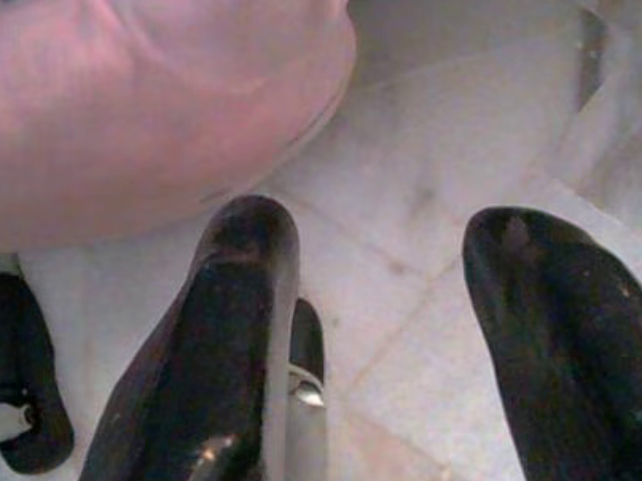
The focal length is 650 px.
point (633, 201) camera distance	65 cm
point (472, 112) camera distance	64 cm
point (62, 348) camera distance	67 cm
